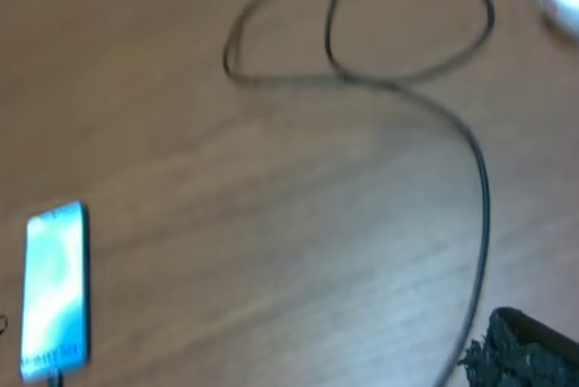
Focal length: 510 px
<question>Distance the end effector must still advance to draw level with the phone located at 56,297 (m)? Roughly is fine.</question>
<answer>0.31 m</answer>
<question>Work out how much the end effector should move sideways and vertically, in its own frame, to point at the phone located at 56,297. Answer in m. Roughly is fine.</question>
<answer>left: 0.18 m, then down: 0.27 m</answer>
